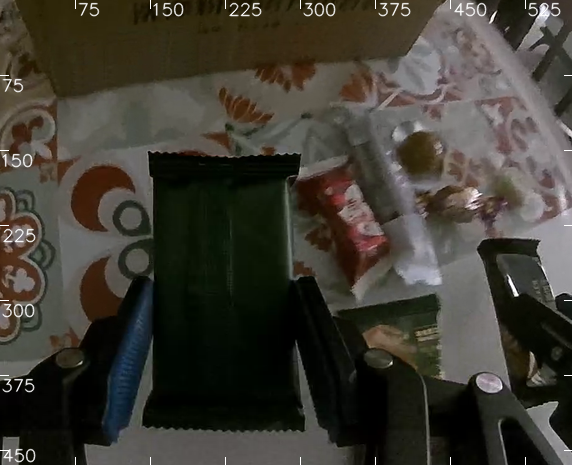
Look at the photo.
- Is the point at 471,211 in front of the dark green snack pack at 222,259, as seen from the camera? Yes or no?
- No.
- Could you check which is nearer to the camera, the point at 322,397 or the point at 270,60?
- The point at 322,397.
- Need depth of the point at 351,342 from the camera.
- 9.5 centimetres.
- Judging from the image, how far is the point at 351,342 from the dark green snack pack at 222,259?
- 4.8 centimetres.
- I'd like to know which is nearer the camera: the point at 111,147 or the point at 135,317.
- The point at 135,317.
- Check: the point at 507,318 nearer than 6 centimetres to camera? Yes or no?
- No.
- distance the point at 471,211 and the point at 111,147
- 19.1 centimetres.
